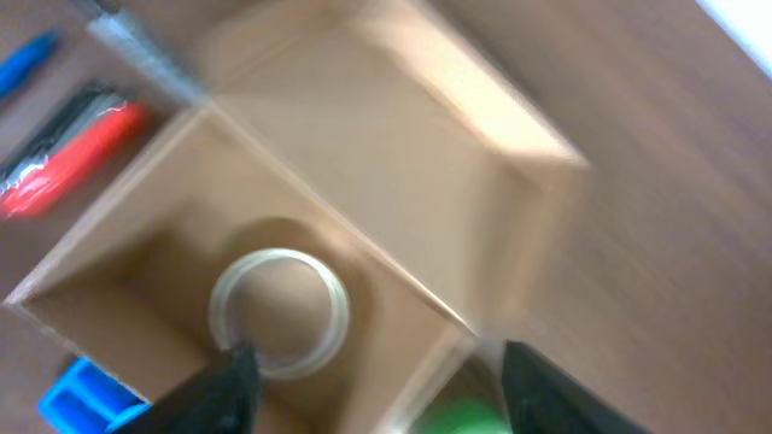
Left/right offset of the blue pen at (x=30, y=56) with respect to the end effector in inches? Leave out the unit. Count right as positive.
-9.8

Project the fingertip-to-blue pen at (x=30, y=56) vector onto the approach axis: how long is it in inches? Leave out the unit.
8.7

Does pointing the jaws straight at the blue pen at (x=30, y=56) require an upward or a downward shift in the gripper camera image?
up

